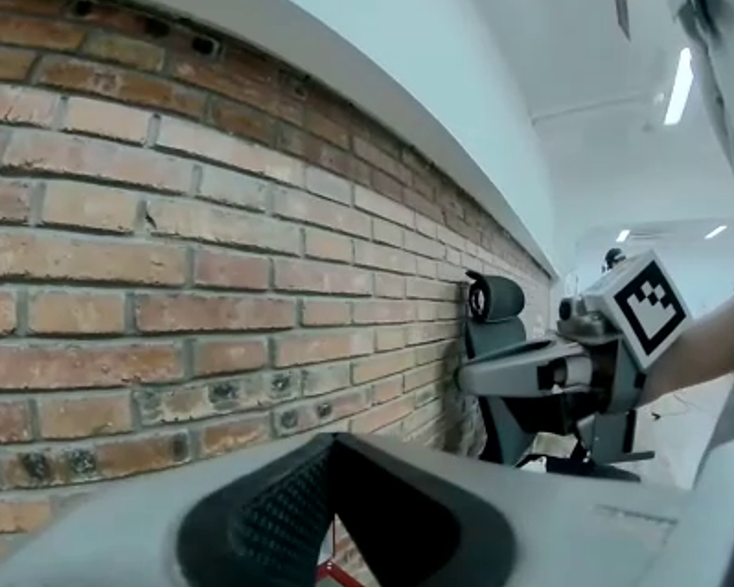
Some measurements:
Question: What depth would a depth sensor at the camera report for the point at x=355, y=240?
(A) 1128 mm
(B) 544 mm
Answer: B

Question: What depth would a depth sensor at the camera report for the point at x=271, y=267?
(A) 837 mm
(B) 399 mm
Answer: B

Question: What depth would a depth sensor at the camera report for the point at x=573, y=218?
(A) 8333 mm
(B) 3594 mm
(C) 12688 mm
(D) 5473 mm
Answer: B

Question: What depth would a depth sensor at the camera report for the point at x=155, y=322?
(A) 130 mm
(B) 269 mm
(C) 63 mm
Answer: B

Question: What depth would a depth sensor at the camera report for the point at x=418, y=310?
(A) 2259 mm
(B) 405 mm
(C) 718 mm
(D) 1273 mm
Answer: C

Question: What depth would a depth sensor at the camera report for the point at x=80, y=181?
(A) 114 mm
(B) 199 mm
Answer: B

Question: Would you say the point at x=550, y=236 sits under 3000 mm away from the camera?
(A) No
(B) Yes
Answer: B

